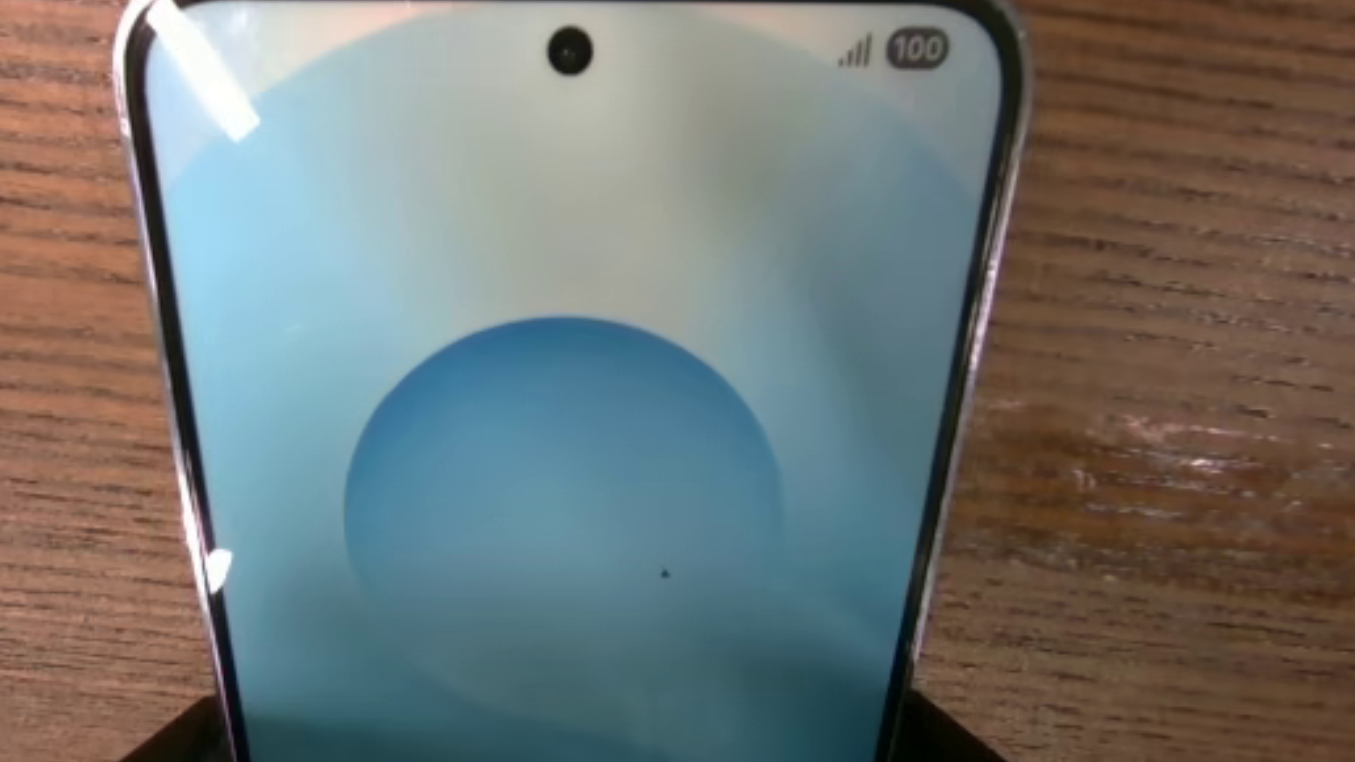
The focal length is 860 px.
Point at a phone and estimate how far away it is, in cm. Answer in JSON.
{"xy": [576, 219], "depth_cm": 6.8}
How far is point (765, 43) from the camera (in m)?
0.064
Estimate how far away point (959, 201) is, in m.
0.069
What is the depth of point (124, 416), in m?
0.084
